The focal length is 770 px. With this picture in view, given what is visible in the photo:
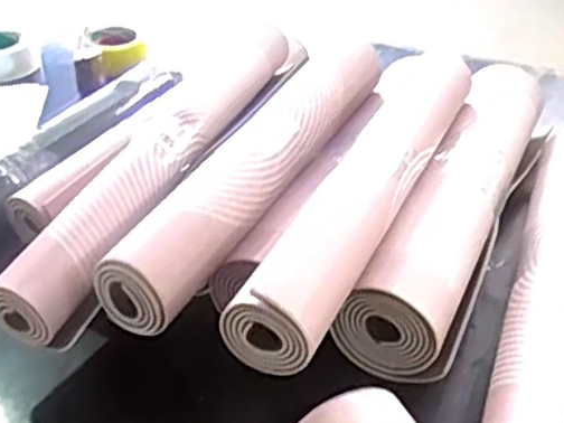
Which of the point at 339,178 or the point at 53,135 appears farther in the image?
the point at 53,135

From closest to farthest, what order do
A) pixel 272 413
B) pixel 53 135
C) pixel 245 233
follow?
pixel 272 413, pixel 245 233, pixel 53 135

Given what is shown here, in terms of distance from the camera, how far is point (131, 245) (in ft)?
2.150

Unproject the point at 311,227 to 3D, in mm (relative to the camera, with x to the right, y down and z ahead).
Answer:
(25, 14, 656)

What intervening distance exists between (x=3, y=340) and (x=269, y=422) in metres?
0.291

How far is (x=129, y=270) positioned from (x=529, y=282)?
0.375m

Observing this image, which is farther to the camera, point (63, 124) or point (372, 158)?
point (63, 124)

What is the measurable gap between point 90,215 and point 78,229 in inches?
0.78

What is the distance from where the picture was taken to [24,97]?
1.231m

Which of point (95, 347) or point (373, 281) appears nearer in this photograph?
point (373, 281)

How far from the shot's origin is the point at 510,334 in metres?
0.691

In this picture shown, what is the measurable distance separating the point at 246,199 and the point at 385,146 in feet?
0.496

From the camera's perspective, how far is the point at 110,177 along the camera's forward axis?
74.1cm

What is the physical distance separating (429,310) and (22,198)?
471mm

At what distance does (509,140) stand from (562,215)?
5.93 inches

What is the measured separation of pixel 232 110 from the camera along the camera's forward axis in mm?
865

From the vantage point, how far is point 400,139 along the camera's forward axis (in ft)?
2.597

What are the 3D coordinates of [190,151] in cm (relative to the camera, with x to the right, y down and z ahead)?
(-9.6, -6.3, 81.0)

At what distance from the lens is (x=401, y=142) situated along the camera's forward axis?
2.586 ft

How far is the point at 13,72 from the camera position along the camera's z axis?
1.270m

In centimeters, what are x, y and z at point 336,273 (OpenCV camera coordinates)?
(4.4, 5.1, 63.1)

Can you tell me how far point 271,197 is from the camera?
0.784m

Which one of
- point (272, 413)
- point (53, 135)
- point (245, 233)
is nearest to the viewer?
point (272, 413)
